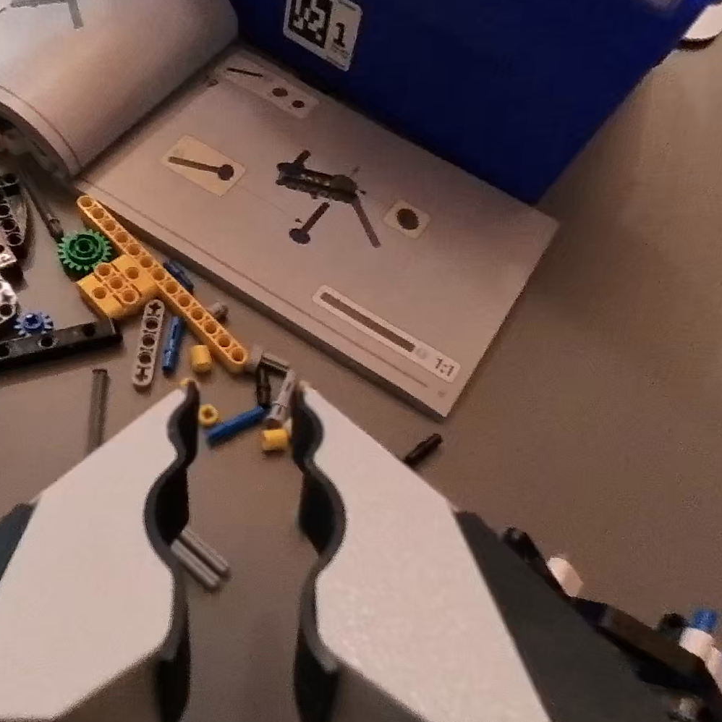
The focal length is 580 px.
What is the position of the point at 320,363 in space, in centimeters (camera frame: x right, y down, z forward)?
(-1.9, 0.3, 23.9)

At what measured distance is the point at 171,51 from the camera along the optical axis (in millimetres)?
278

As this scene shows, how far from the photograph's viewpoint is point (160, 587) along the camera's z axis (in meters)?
0.072

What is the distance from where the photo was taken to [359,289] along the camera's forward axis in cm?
25.8

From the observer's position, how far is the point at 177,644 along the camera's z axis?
6.5 centimetres

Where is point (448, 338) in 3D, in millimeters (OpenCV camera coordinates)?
(33, -6, 256)

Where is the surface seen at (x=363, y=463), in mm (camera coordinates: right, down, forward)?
(0, 19, 104)

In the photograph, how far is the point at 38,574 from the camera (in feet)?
0.230

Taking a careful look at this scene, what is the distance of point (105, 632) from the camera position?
64 mm

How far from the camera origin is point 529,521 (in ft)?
0.743

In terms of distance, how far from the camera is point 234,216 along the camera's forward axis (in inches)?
10.28

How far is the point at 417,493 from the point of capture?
0.323 ft
